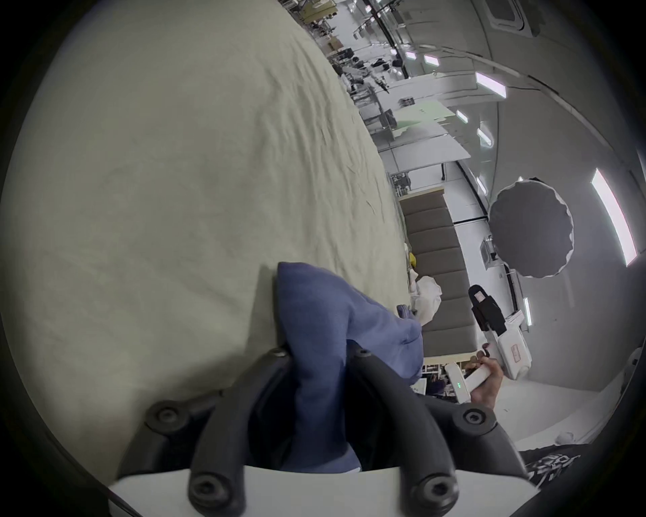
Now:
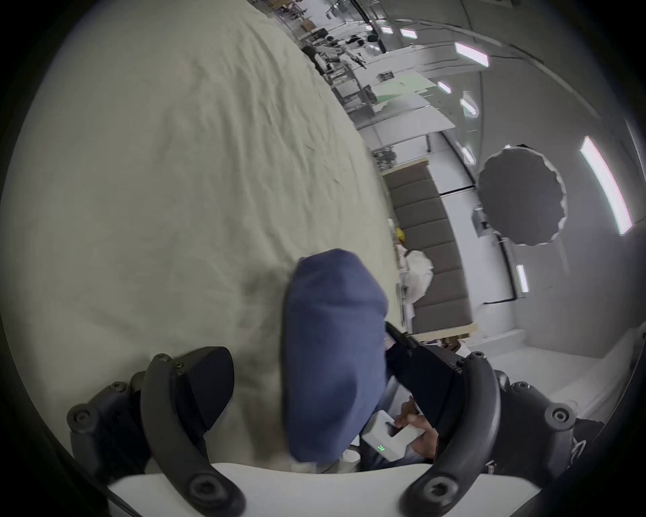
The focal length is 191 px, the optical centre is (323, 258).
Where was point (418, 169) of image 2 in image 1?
[433, 197]
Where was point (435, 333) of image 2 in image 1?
[440, 358]
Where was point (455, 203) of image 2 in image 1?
[466, 233]
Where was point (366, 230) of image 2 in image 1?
[388, 252]
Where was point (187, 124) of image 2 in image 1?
[273, 131]
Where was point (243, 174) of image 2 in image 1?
[313, 187]
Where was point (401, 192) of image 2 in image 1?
[415, 218]
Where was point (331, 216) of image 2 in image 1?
[367, 235]
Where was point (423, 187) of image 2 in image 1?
[437, 215]
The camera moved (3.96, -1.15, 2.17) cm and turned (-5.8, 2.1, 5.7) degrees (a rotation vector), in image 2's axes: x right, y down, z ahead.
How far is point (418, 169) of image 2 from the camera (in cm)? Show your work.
Match in image 1: (433, 197)
Lens distortion: too large to triangulate
Depth ~ 116.5 cm
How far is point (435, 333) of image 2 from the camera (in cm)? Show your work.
Match in image 1: (440, 358)
Lens distortion: too large to triangulate
Depth ~ 88.9 cm
